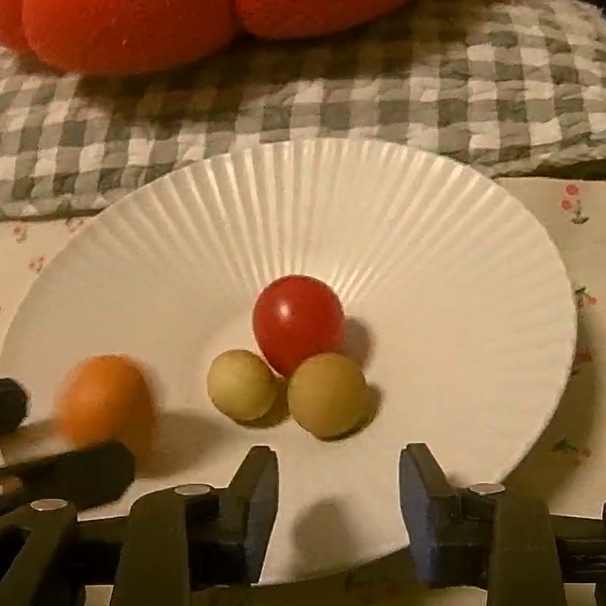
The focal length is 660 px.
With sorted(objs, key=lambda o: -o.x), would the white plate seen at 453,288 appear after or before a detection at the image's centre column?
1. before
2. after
1.
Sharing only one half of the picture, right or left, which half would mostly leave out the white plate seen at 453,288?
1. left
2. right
1.
